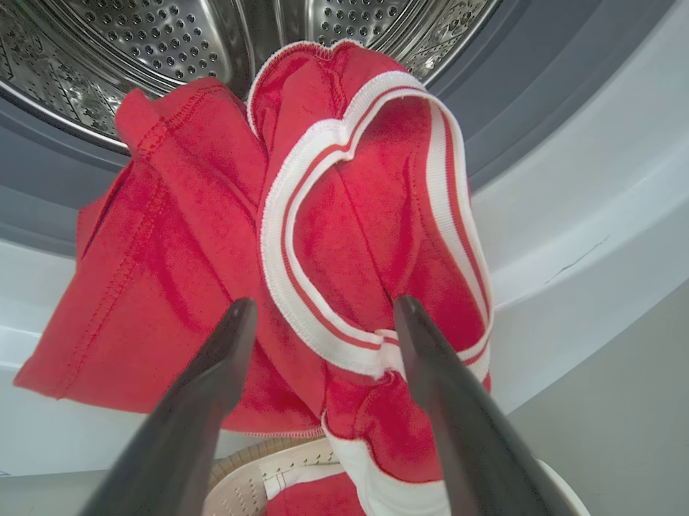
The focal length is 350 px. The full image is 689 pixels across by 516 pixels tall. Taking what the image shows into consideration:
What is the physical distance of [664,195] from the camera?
156mm

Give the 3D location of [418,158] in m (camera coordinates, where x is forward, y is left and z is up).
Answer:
(0.134, -0.027, 0.037)

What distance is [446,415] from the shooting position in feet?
0.233

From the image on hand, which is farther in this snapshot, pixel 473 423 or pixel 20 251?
pixel 20 251

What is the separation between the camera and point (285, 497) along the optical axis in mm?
253

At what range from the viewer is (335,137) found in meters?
0.134

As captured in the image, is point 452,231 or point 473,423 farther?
point 452,231

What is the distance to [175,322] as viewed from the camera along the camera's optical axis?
13.7 centimetres

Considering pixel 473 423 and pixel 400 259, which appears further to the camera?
pixel 400 259

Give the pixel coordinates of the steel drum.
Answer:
[166,44]

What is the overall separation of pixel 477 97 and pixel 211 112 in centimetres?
12.4

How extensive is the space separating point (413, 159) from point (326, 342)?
7.6 cm

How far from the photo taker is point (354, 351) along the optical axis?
0.129 m

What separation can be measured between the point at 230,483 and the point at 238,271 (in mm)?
192

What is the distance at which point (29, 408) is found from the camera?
215 millimetres

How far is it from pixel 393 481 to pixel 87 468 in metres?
0.340

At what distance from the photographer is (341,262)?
5.51 inches

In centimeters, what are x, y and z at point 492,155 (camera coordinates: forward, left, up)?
(15.6, -6.3, 4.4)
